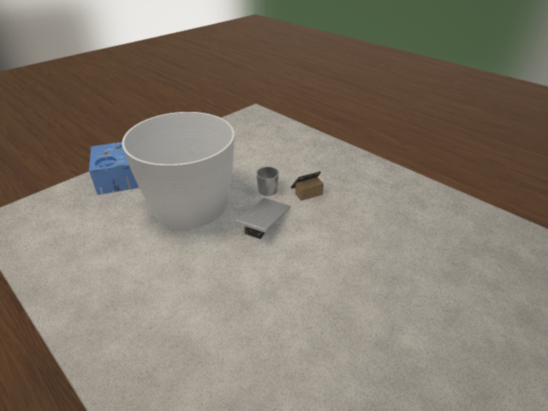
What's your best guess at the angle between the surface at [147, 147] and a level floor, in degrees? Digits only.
83

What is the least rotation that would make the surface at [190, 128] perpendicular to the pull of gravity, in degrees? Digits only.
84

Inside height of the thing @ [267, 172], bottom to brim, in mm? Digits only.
51

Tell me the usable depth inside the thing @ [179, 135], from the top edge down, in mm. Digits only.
201

